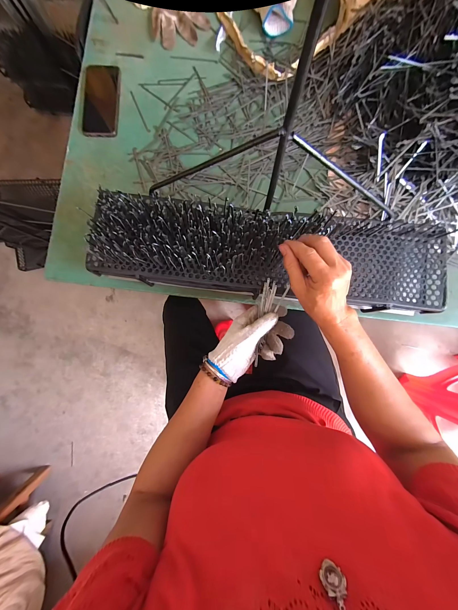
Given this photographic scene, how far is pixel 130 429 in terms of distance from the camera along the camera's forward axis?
1.062m

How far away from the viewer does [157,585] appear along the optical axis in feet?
0.575

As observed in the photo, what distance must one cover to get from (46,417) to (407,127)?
164.4 centimetres

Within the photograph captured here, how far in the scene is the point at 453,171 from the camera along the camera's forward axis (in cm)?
40.8

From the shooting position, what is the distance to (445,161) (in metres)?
0.413

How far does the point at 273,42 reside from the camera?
0.516 metres

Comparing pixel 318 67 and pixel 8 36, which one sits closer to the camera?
pixel 318 67

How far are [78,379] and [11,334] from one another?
452mm

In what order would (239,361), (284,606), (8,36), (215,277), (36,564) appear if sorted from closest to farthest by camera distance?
(284,606)
(239,361)
(215,277)
(36,564)
(8,36)

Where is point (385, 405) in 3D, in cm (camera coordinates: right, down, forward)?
(20.3, 13.1, 29.0)

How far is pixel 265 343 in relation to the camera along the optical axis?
0.373m

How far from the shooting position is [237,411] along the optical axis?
404 millimetres

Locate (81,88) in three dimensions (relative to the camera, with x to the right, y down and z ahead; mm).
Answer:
(-334, -489, 505)

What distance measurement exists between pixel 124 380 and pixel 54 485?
1.940 ft

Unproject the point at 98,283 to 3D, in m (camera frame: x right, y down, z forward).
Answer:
(-0.275, -0.045, 0.471)

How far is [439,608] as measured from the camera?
14.3 centimetres

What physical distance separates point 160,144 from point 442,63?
1.793 feet

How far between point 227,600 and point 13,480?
1.573m

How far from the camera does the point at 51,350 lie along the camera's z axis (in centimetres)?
110.1

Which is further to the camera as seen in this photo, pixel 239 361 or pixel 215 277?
pixel 215 277

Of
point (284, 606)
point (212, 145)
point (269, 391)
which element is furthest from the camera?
point (212, 145)

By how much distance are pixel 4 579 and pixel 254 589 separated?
1.161 m

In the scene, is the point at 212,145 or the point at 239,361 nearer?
the point at 239,361
